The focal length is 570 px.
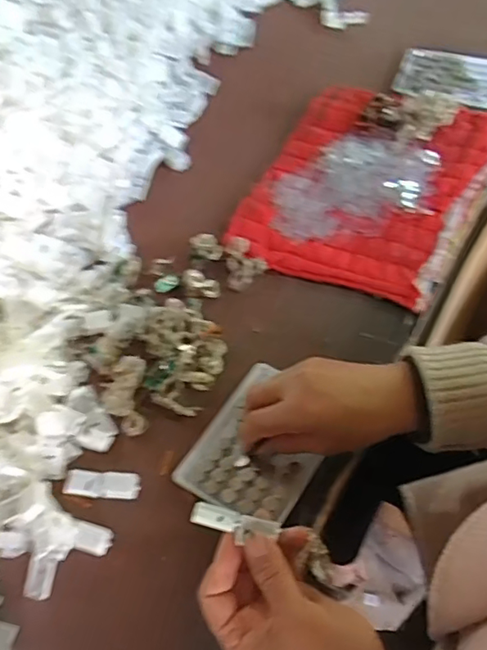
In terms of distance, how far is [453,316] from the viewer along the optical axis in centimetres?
99.4

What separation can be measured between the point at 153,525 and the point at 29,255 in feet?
0.941

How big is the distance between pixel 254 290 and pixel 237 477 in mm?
196

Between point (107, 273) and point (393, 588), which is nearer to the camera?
point (107, 273)

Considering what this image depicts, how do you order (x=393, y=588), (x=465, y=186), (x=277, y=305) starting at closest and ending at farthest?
(x=277, y=305) < (x=465, y=186) < (x=393, y=588)

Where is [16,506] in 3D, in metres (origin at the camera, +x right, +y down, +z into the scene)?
(-0.179, 0.144, 0.443)

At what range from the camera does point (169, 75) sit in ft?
2.522

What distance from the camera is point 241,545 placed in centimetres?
35.4

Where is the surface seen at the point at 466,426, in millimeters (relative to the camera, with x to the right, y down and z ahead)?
(159, 73, 399)

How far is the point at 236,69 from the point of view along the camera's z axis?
0.812 metres

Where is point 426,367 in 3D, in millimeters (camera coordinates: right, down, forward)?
(132, 32, 408)

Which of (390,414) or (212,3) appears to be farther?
(212,3)

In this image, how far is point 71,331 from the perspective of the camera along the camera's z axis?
53.4 centimetres

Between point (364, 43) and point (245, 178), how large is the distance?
321 mm

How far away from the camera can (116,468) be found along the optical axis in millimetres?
473

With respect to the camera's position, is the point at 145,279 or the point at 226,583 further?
the point at 145,279

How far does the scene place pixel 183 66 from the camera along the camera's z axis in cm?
78.3

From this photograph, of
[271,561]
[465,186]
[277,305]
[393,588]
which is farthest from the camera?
[393,588]

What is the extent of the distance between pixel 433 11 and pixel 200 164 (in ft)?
1.542

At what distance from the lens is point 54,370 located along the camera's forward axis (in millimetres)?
500

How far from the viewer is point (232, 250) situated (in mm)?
585

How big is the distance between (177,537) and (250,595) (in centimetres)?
11.7

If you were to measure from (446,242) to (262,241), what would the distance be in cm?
18.6
